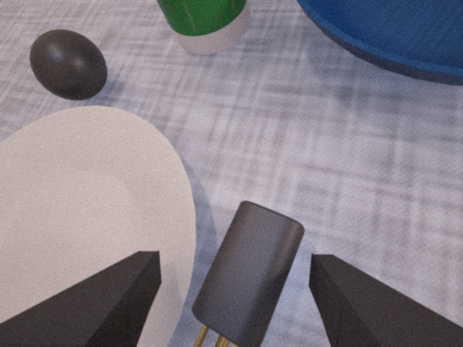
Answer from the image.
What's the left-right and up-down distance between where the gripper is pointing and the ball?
left by 98 mm; up by 87 mm

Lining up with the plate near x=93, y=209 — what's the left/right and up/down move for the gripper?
left by 80 mm; up by 7 mm

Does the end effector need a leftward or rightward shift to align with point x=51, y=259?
left

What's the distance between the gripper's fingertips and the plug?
14 mm

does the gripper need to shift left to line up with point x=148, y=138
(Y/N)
Y

